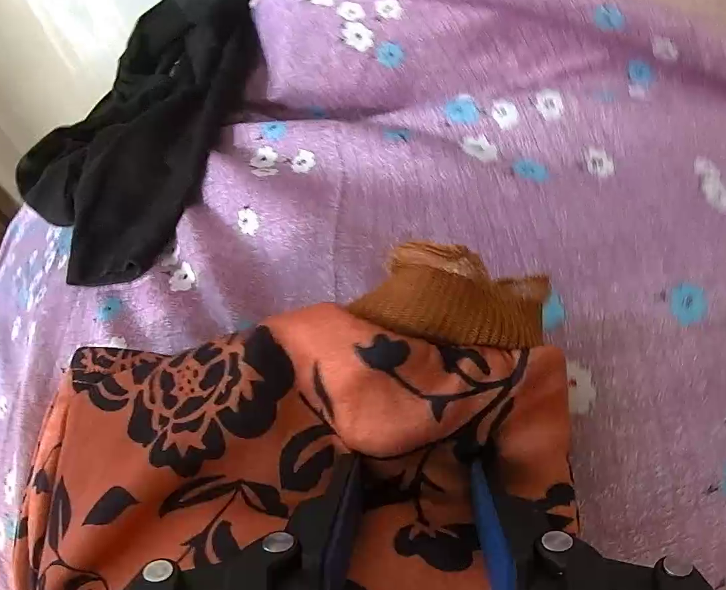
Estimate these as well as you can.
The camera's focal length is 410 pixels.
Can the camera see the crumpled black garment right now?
Yes.
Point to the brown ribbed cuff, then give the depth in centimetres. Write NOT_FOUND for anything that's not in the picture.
(458, 301), 10.9 cm
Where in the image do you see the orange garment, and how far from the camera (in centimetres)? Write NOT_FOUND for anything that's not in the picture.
(206, 420), 11.5 cm
